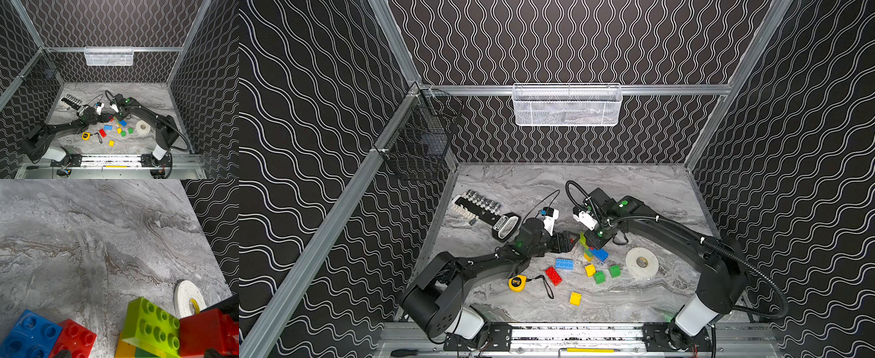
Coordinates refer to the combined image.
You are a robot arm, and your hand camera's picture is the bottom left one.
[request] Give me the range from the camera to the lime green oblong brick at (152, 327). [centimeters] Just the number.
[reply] 12.5
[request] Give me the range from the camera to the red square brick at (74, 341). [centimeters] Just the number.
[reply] 14.5
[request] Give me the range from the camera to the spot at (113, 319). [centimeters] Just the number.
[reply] 21.9
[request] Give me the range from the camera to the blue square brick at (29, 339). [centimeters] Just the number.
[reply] 12.7
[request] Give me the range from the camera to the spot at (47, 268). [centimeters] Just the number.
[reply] 19.2
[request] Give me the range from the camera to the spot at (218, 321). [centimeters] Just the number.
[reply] 11.5
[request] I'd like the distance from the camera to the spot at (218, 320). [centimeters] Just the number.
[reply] 11.6
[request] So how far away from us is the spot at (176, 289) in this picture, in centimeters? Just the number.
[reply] 32.7
